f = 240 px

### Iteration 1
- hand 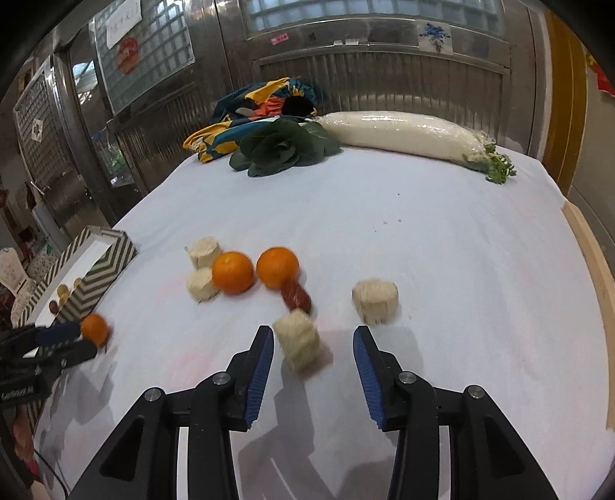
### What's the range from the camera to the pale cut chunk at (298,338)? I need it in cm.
12.0 cm

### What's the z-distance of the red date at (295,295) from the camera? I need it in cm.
15.2 cm

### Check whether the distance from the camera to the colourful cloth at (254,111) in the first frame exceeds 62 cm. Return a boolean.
false


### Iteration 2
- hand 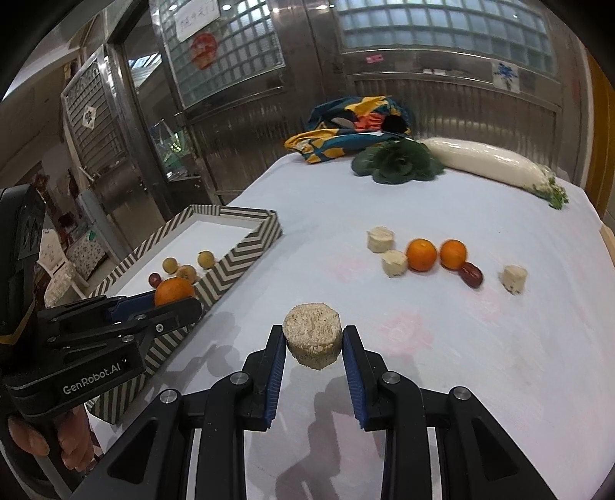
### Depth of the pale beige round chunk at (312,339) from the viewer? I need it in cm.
10.9 cm

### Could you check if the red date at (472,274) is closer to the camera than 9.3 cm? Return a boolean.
false

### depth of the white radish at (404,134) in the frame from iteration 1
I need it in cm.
29.6 cm


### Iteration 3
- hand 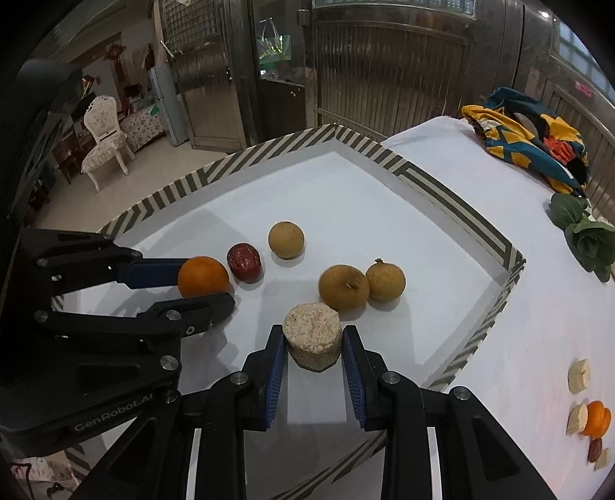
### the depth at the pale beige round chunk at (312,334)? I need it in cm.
11.1 cm


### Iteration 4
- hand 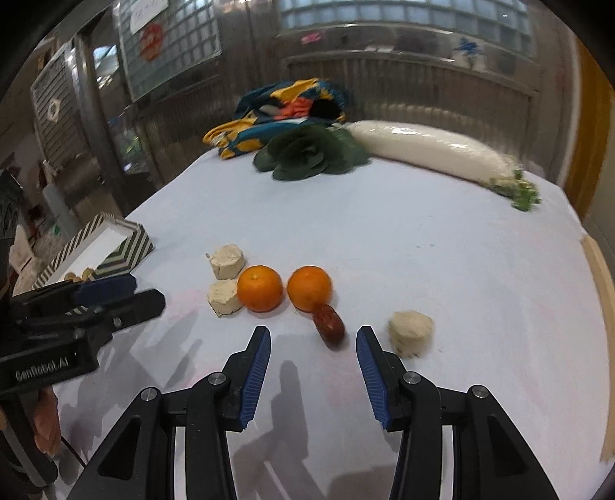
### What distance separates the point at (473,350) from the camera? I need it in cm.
12.8 cm

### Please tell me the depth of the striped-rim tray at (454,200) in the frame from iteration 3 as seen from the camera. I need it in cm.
15.4 cm

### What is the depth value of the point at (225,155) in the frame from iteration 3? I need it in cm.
179.0 cm

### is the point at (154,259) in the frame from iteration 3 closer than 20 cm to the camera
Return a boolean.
true

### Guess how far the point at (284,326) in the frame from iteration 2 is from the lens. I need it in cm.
11.6 cm

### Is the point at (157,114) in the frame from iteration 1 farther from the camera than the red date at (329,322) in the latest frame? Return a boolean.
true

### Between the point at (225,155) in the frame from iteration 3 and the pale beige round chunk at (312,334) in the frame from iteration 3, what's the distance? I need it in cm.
211.1 cm

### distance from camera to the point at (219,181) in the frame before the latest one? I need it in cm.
19.1 cm

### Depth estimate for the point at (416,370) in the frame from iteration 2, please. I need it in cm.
15.5 cm

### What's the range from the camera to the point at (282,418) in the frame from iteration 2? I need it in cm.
15.0 cm

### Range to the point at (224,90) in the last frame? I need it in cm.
53.9 cm

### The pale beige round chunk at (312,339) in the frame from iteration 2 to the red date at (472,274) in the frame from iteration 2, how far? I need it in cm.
17.6 cm

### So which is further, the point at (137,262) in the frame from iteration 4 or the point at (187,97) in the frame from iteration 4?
the point at (187,97) in the frame from iteration 4

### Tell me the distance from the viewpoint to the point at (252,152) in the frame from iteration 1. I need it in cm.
31.6 cm

